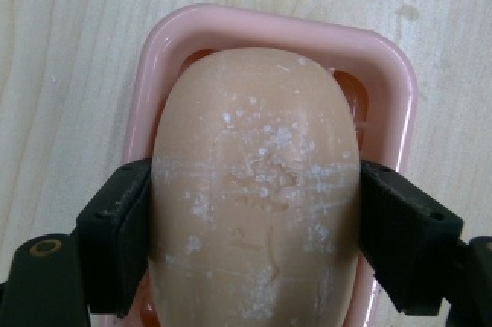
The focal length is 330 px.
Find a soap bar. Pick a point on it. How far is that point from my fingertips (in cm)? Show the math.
Where the fingertips would meet: at (250, 183), depth ≈ 11.4 cm
Soap bar: at (252, 256), depth ≈ 7.4 cm
Ahead = object depth − fingertip depth = 7.4 − 11.4 = -4.0 cm
Right of the fingertips ≈ -0.3 cm
Down from the fingertips ≈ 1.4 cm
Distance = √(ahead² + right² + down²) = √((-4.0)² + (-0.3)² + 1.4²) = 4.2 cm
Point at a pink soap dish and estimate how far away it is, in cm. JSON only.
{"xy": [204, 28], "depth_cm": 10.4}
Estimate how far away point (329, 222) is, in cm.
7.8
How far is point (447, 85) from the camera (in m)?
0.129
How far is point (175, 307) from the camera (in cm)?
7.9
